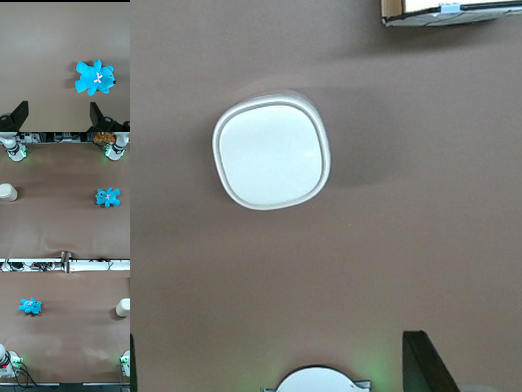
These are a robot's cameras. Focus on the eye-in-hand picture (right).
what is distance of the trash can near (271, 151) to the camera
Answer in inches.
20.6 in

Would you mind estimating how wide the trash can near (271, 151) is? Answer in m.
0.134 m

